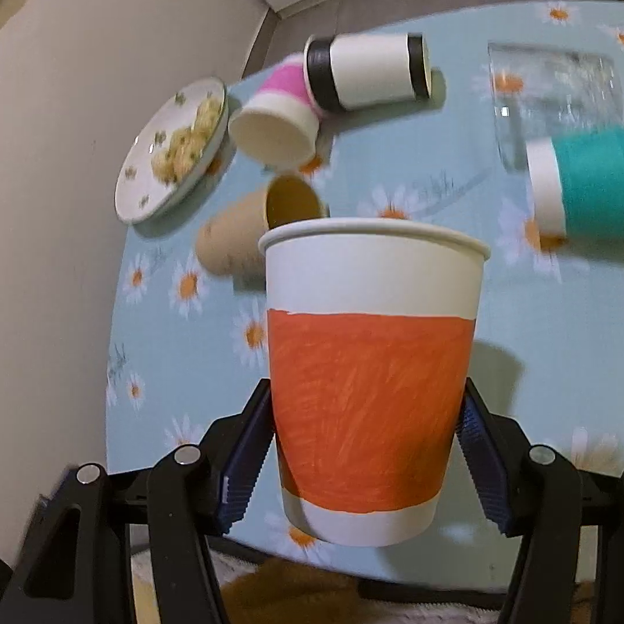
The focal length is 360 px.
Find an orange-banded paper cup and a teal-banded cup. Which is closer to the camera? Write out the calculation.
Orange-banded paper cup: at (371, 304), depth ≈ 8.3 cm
Teal-banded cup: at (620, 184), depth ≈ 13.5 cm
Compare the depths: 8.3 < 13.5
Closer to the camera: orange-banded paper cup
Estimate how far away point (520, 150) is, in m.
0.218
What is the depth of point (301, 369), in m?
0.089
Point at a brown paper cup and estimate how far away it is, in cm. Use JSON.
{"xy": [226, 241], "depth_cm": 22.8}
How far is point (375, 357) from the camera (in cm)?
8.4
